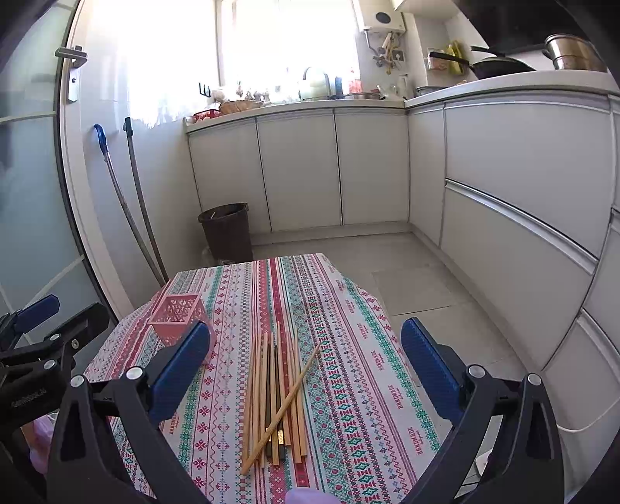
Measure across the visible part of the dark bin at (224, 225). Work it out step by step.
Real size ≈ 21.7 cm
Edge pixels: (205, 235), (249, 231)
Size in the image = sqrt((249 - 205)^2 + (235 - 231)^2) = 44 px
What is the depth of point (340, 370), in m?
0.323
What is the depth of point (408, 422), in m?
0.223
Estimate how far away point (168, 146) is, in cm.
92.5
